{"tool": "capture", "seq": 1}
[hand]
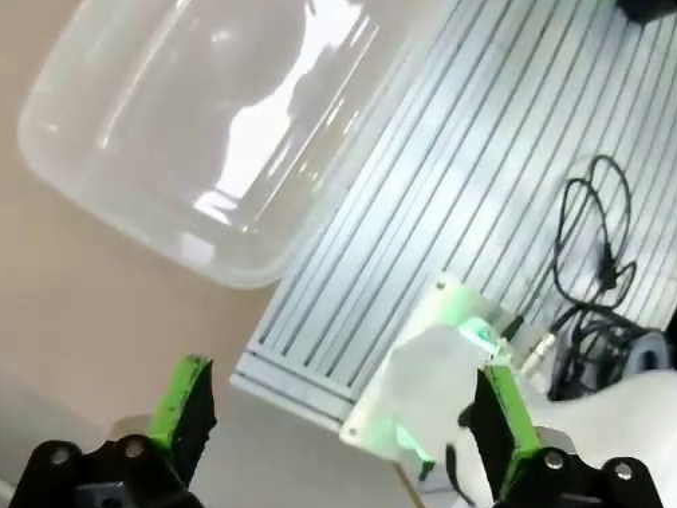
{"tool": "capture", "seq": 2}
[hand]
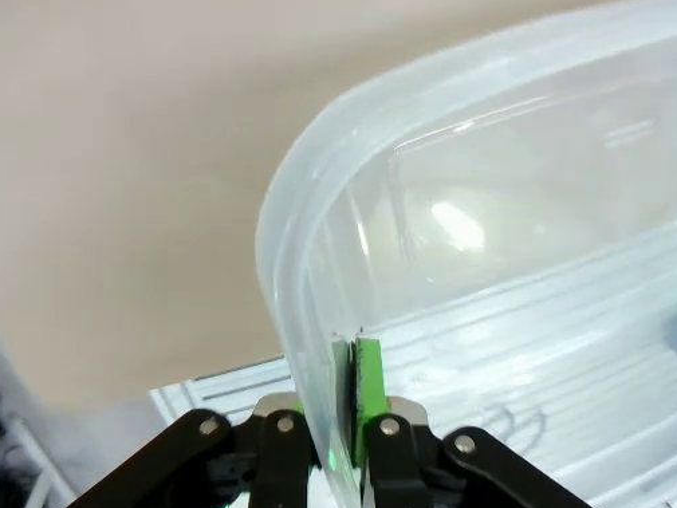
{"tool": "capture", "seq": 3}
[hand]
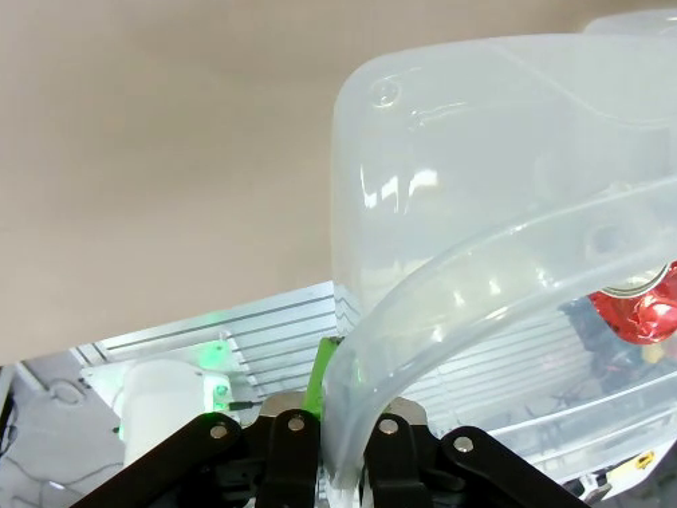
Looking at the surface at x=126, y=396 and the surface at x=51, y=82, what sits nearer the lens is the surface at x=51, y=82.
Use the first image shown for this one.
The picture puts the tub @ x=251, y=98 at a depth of 15.0 in.
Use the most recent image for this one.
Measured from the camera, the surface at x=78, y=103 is 11.3 in away.
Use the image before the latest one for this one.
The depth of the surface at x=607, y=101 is 11.8 in.
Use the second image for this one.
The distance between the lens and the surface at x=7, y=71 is 11.0 in.
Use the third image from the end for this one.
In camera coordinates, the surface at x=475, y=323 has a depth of 22.4 in.
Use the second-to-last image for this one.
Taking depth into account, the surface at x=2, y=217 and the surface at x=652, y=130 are 19.9 in apart.
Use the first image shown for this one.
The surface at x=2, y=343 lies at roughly 14.6 in from the camera.
